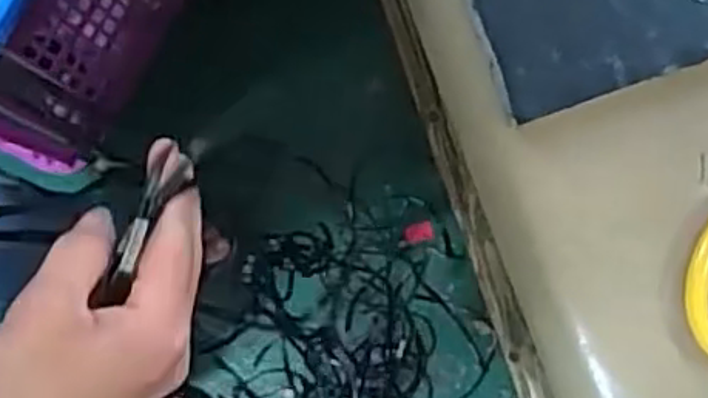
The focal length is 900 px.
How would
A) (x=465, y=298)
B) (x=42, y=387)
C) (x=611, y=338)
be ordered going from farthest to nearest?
(x=465, y=298), (x=611, y=338), (x=42, y=387)

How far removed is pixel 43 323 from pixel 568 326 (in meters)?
0.195

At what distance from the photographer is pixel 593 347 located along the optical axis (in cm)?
34.9

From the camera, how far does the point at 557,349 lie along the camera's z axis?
35.9cm

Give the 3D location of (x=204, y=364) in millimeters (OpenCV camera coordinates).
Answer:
(-168, 188, 1044)

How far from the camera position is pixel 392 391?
102.3cm

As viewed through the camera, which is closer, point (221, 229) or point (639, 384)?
point (639, 384)

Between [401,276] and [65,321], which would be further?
[401,276]

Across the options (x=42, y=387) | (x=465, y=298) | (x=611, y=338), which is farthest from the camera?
(x=465, y=298)

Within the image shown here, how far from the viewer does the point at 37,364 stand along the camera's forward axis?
316mm

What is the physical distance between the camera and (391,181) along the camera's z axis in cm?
105.9

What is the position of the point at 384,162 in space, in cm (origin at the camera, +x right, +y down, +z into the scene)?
(3.8, -4.3, 106.3)

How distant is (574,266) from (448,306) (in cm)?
68.6

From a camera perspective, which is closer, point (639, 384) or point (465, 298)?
point (639, 384)

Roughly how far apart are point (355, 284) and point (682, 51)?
73.1 centimetres

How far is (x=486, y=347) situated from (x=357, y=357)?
0.147 m

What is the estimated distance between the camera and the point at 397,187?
3.468ft

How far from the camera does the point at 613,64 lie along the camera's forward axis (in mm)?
336

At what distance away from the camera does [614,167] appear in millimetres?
352

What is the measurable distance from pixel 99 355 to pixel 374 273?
72.6cm

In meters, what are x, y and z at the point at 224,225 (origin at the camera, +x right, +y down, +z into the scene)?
(-0.146, 0.030, 1.044)

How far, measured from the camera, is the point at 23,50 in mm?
887

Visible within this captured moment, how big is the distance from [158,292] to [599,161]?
17.7 cm
